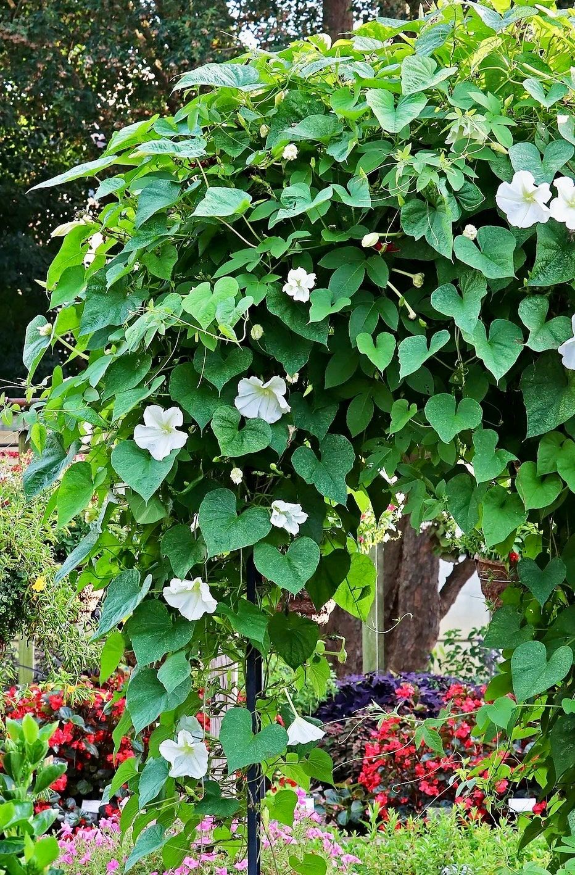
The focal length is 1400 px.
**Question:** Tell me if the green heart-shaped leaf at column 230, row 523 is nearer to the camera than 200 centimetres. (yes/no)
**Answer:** no

